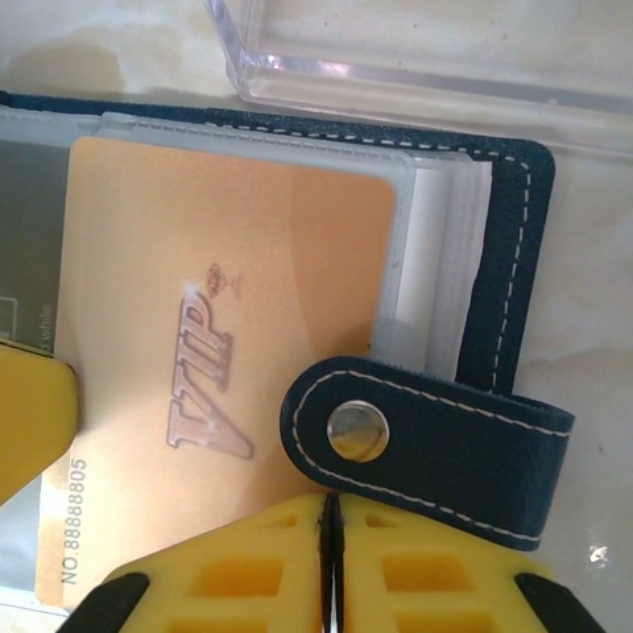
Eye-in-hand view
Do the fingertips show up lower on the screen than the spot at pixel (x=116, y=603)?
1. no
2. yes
1.
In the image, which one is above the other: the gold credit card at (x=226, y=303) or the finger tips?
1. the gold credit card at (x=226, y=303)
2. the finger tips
1.
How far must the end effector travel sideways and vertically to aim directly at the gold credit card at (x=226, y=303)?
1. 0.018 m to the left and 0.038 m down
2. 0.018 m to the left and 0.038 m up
2.
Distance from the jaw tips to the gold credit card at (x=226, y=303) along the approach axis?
0.010 m
